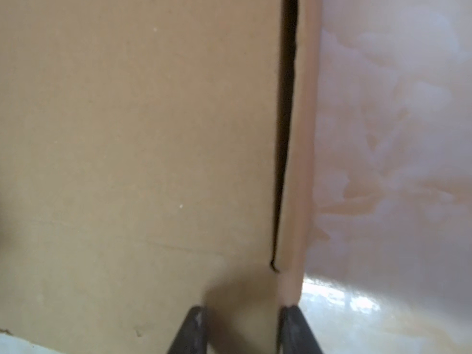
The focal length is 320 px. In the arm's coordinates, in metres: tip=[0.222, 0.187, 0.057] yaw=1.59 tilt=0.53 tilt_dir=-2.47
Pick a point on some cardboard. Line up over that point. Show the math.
Cardboard: pixel (116, 77)
Spot straight below the gripper: (239, 325)
Offset right in the picture: about -0.039 m
Offset up in the picture: about 0.068 m
Picture right, in the arm's axes = (cos(yaw), sin(yaw)) = (cos(1.59), sin(1.59)) = (-0.019, 1.000)
Picture up, in the arm's axes = (-sin(yaw), cos(yaw)) = (-1.000, -0.019)
Move = offset right * picture right + offset up * picture up = -0.039 * (-0.019, 1.000) + 0.068 * (-1.000, -0.019) = (-0.067, -0.040) m
Goal = tip + move = (0.222, 0.187) + (-0.067, -0.040) = (0.155, 0.147) m
Length of the move = sqrt((-0.067)^2 + (-0.040)^2) = 0.078 m
Lined up to begin with (within 0.02 m)? 0.078 >= 0.02, so no
